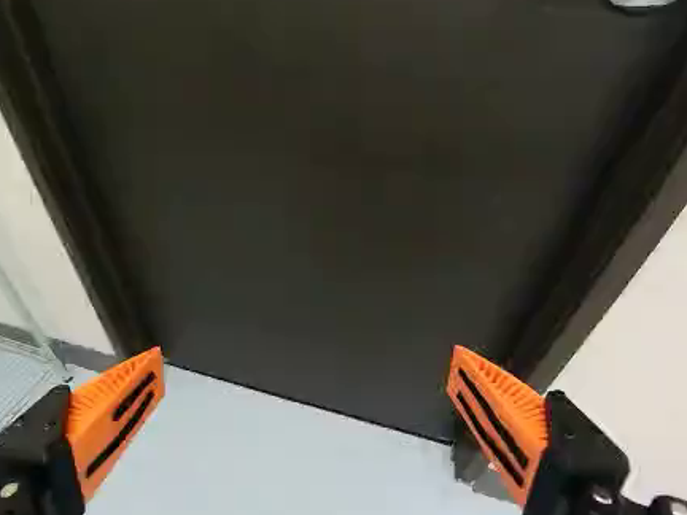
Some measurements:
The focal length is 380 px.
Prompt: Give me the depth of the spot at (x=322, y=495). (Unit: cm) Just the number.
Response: 86.5

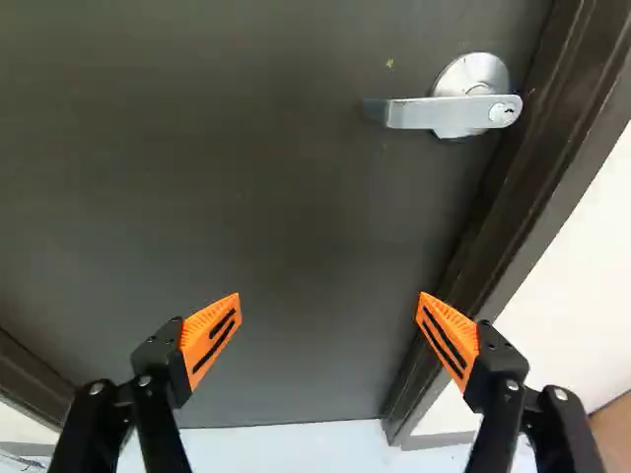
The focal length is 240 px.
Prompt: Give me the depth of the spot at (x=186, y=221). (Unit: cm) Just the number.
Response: 34.1

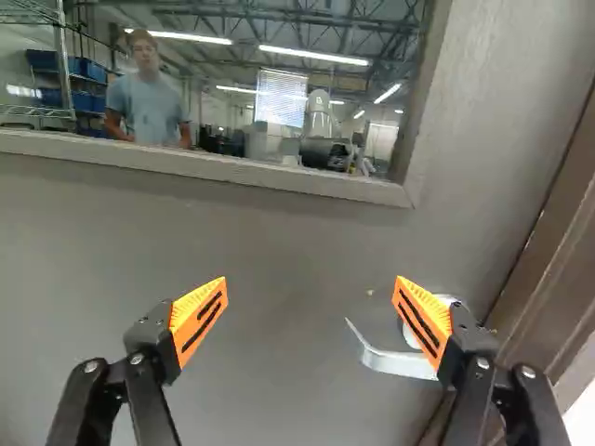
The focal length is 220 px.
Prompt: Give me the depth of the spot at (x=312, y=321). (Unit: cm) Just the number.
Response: 28.9

